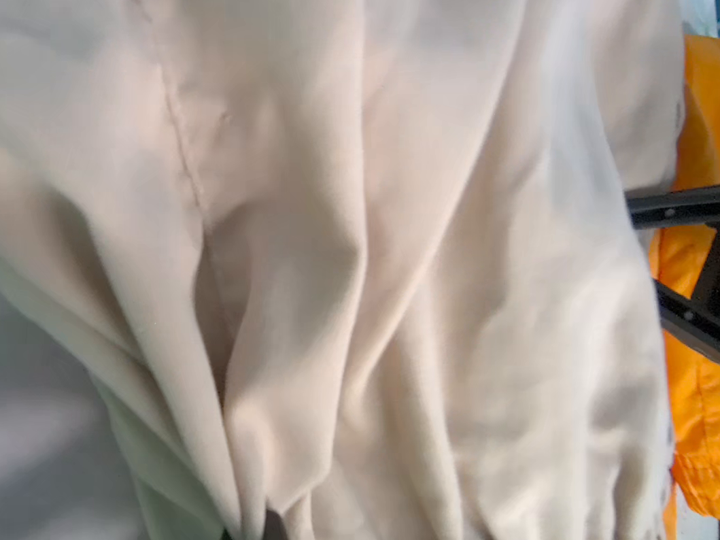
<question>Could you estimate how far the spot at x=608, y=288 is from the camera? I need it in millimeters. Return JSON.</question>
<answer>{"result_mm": 148}</answer>
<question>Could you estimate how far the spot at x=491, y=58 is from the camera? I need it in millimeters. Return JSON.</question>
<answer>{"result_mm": 108}</answer>
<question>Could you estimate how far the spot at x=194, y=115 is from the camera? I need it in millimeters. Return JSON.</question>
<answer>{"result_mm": 81}</answer>
